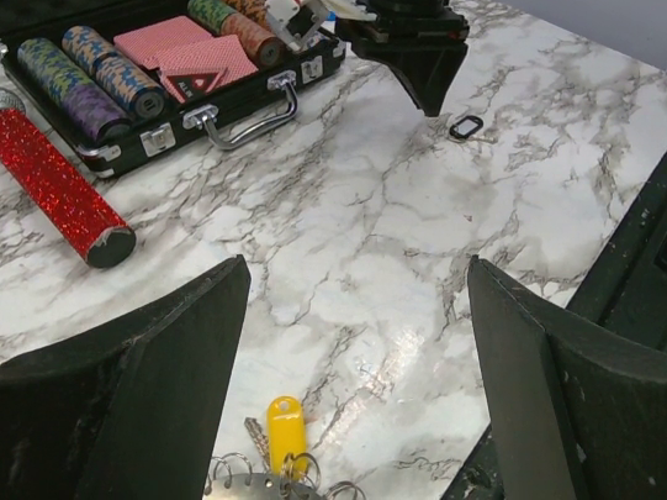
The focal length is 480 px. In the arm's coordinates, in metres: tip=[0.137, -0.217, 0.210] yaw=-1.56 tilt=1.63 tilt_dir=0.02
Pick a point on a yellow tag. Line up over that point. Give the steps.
Yellow tag: at (285, 412)
Where the gripper would land: (339, 463)
Offset right in the image ≈ -0.036 m
Offset up in the image ≈ 0.024 m
Image right, in the arm's axes = (cos(yaw), sin(yaw)) = (cos(-1.56), sin(-1.56)) = (0.011, -1.000)
Image up, in the arm's axes = (-sin(yaw), cos(yaw)) = (1.000, 0.011)
Move = offset right × image right + offset up × image up = -0.036 × (0.011, -1.000) + 0.024 × (1.000, 0.011) = (0.024, 0.036) m
New position = tip + move = (0.137, -0.217) + (0.024, 0.036) = (0.161, -0.181) m
Length of the move = √(0.024² + 0.036²) = 0.043 m
Lined up already (within 0.02 m)? 0.043 ≥ 0.02, so no
